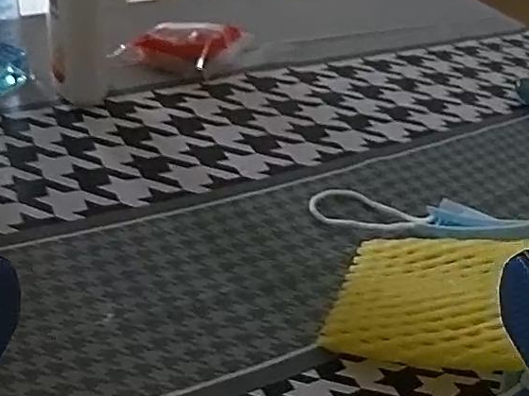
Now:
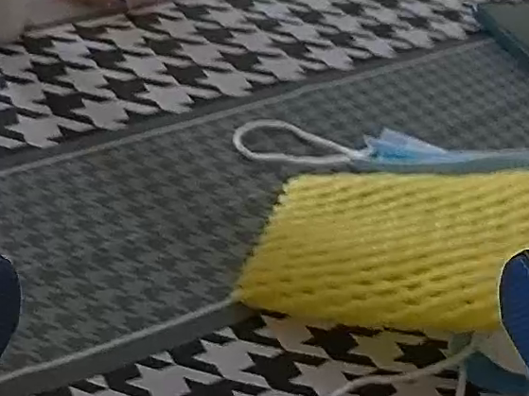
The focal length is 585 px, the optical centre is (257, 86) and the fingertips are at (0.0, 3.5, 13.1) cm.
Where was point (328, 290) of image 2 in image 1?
[402, 337]
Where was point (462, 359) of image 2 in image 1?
out of view
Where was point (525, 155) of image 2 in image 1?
out of view
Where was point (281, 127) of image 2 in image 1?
[350, 195]
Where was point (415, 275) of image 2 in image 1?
[474, 324]
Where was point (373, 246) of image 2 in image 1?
[437, 300]
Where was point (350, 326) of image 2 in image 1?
[417, 368]
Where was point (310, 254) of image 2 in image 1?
[384, 307]
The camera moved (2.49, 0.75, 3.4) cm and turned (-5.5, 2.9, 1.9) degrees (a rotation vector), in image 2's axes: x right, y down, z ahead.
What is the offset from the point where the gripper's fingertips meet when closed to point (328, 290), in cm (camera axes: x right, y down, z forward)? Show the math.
Match in image 1: (402, 337)
Lens distortion: too large to triangulate
Depth ~ 18.7 cm
Right of the camera ~ 2.4 cm
Down from the camera ~ 6.9 cm
From the fingertips = (right, down, depth) - fingertips = (2.4, 6.9, 18.7) - (0.0, 3.5, 13.1) = (2.4, 3.4, 5.6) cm
Between the fingers? no
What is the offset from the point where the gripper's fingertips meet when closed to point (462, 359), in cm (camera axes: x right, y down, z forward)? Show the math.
Match in image 1: out of view, so can't triangulate
Depth ~ 16.8 cm
Right of the camera ~ 6.7 cm
Down from the camera ~ 9.0 cm
From the fingertips = (right, down, depth) - fingertips = (6.7, 9.0, 16.8) - (0.0, 3.5, 13.1) = (6.7, 5.5, 3.7) cm
Between the fingers? no
